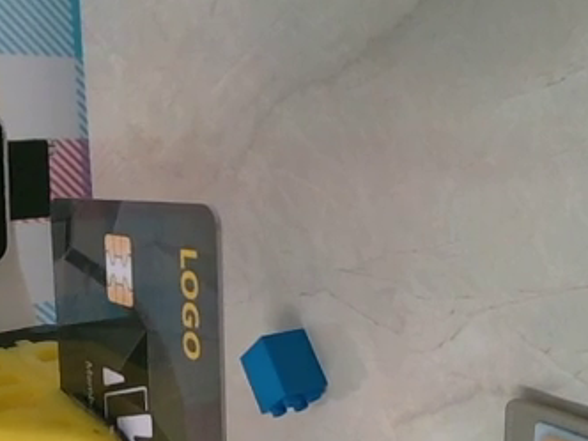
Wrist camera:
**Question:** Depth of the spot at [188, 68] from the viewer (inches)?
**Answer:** around 20.5 inches

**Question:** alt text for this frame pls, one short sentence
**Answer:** A dark card marked LOGO and a small blue block on a pale marbled surface.

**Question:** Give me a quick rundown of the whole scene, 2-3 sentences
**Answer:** A pale, veined surface has a dark card with a gold chip and yellow LOGO lettering on the left, with a small blue toy block beside it. Something bright yellow is at the lower left edge, and a patterned blue, white and pink strip runs down the upper left. The corner of a greyish object pokes in at the lower right.

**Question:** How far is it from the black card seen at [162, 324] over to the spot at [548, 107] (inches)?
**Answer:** around 8.7 inches

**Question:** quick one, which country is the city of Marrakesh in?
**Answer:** Morocco

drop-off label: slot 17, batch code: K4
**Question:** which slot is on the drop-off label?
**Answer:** The drop-off label is slot 17.

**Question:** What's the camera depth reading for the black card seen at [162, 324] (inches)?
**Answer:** around 4.6 inches

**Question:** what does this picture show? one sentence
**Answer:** It shows a close view of a light stone-look surface with a bank-style card, a blue toy brick and a few partly visible items around the edges.

